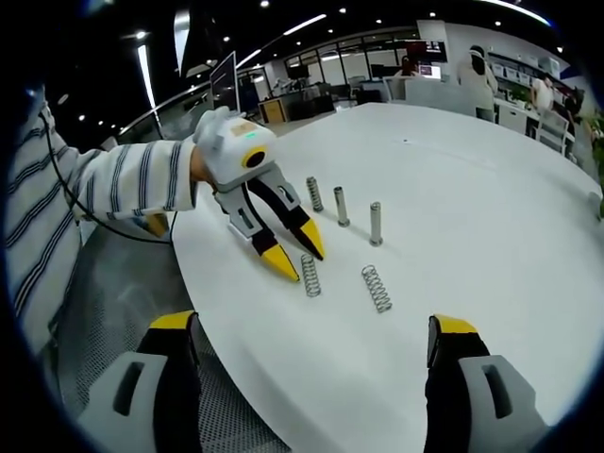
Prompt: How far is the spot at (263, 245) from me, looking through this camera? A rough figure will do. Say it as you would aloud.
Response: Twenty-one centimetres

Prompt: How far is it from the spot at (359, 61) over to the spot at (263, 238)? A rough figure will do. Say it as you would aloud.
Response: Six hundred thirty-two centimetres

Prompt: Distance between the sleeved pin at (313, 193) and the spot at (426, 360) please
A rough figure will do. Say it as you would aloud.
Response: Twenty-six centimetres

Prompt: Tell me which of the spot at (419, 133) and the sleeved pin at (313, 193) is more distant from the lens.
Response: The spot at (419, 133)

